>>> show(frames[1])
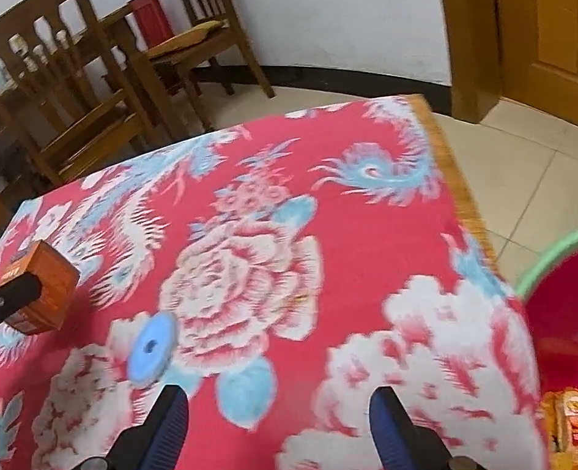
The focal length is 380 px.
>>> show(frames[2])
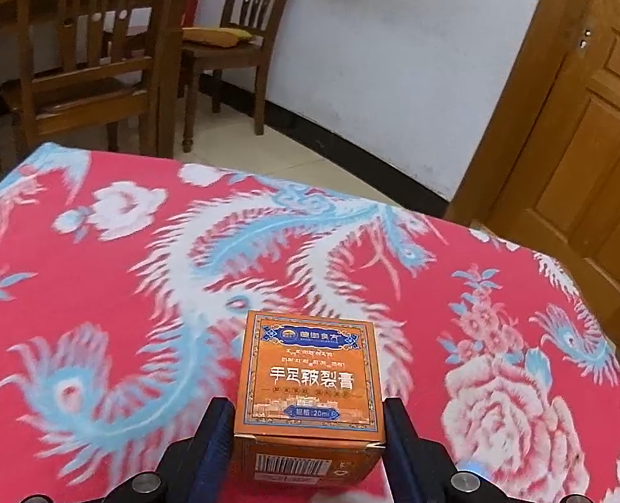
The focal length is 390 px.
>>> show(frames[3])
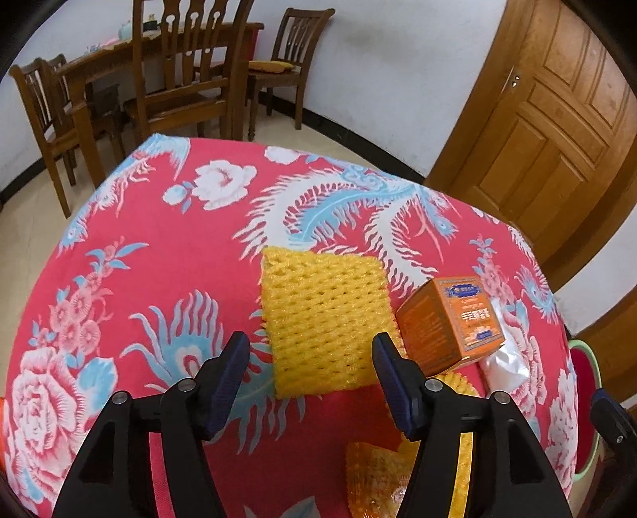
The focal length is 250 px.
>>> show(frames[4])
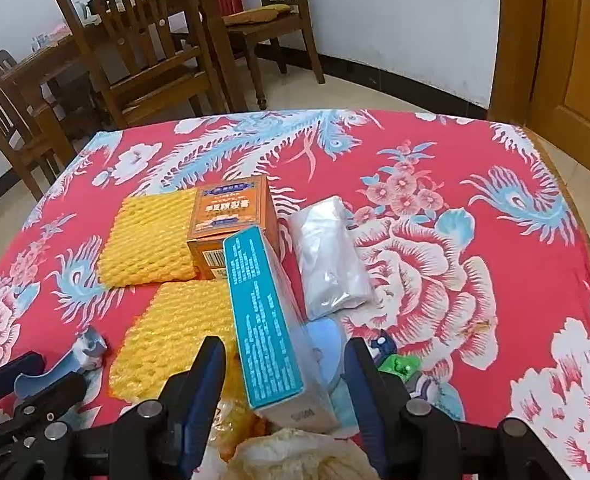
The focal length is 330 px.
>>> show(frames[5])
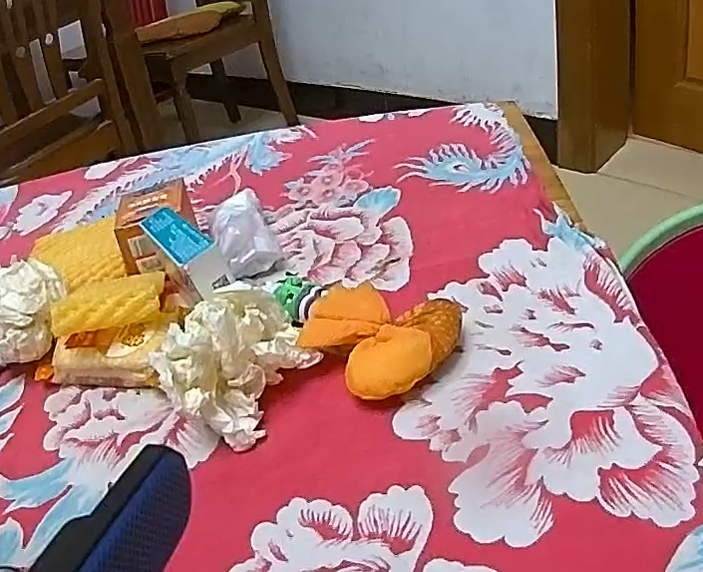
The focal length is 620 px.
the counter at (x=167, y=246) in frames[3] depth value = 6 in
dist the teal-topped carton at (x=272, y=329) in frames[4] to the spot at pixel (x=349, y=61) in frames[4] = 69 in
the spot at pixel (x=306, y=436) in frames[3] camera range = 4 in
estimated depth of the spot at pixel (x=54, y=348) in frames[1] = 9 in
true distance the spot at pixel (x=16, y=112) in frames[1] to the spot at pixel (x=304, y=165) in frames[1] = 39 in
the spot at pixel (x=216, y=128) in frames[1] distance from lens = 68 in
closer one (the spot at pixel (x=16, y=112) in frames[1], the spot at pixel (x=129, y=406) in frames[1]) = the spot at pixel (x=129, y=406) in frames[1]
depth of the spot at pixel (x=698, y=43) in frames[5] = 51 in
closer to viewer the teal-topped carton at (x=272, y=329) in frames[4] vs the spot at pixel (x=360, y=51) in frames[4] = the teal-topped carton at (x=272, y=329) in frames[4]
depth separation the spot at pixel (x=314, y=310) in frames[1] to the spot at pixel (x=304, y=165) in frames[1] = 4 in
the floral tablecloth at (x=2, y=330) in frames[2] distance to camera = 7 in
